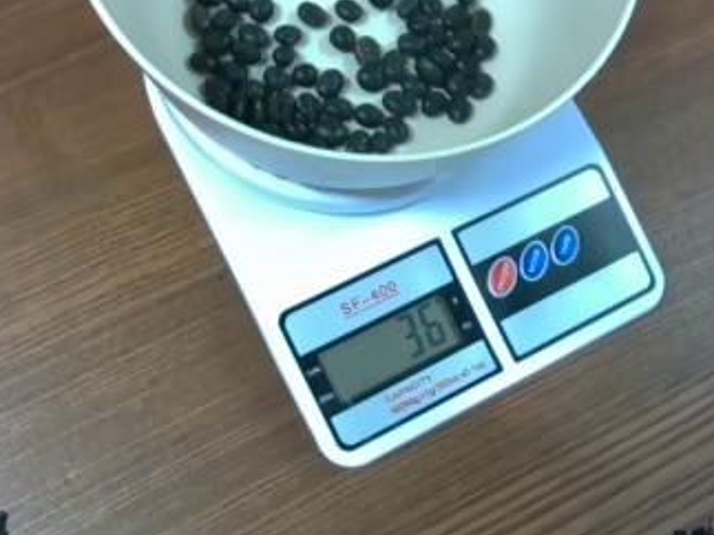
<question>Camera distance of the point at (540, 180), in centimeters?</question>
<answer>Estimated at 28.0 centimeters.</answer>
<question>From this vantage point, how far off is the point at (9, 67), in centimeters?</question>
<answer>The point at (9, 67) sits about 29.3 centimeters away.</answer>
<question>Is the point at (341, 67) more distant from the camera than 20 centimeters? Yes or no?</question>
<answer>yes</answer>
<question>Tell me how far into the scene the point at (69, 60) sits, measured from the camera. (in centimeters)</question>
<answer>It's 29.6 centimeters away.</answer>
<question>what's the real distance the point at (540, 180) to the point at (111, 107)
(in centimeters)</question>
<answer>That's roughly 17.3 centimeters.</answer>
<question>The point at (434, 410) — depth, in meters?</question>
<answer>That's 0.260 meters.</answer>
